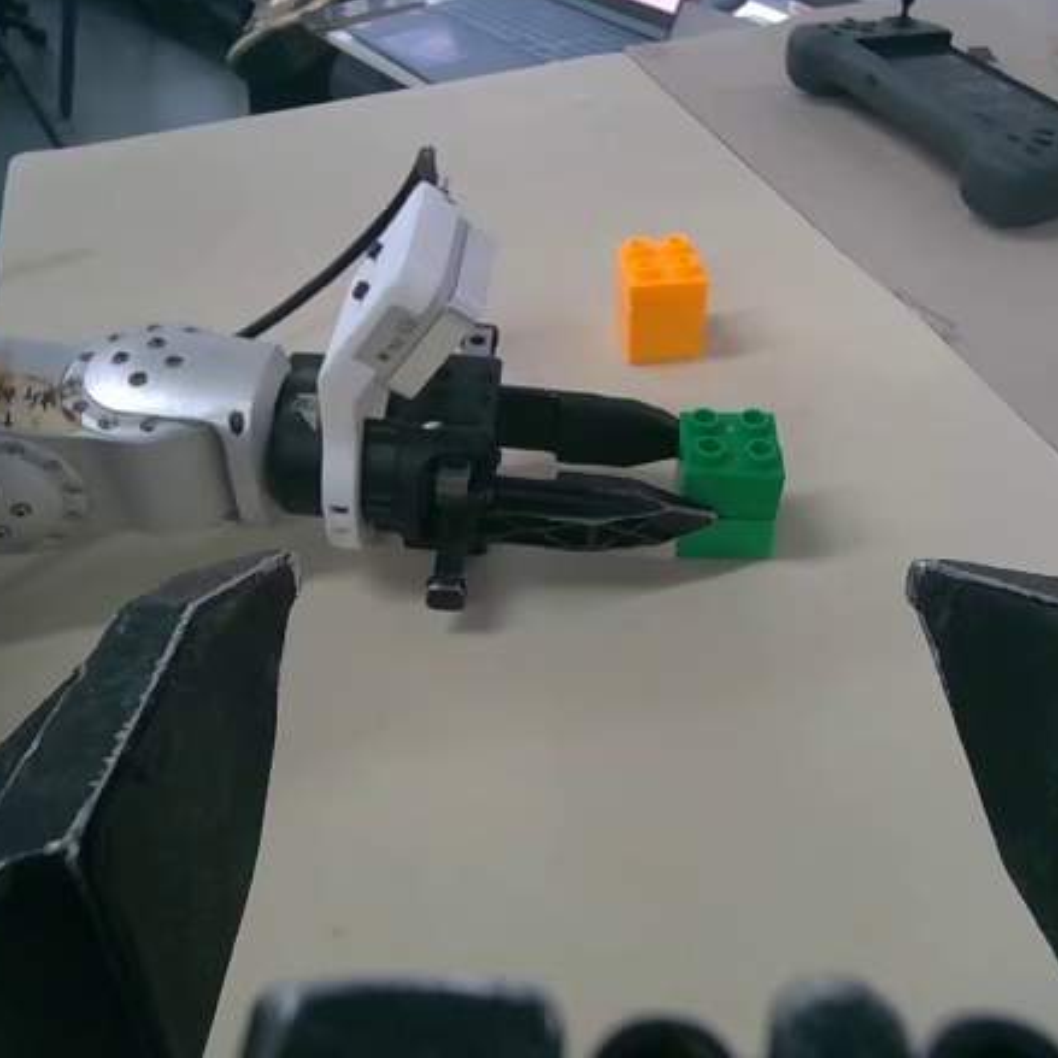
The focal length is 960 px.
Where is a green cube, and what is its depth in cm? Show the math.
Pixel: (736, 478)
Edge pixels: (731, 413), (731, 557)
Span in the image = 557 - 413 = 144 px
Physical span ≈ 4.6 cm
Distance from the camera = focal length × physical span / span in the image = 960 × 4.6 / 144 = 30.7 cm
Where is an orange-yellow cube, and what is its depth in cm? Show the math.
Pixel: (663, 295)
Edge pixels: (660, 237), (666, 363)
Span in the image = √((666 - 660)² + (363 - 237)²) = 126 px
Physical span ≈ 5.0 cm
Distance from the camera = focal length × physical span / span in the image = 960 × 5.0 / 126 = 38.1 cm
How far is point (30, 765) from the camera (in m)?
0.06
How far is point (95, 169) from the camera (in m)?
0.54
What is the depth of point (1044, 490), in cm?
32.5
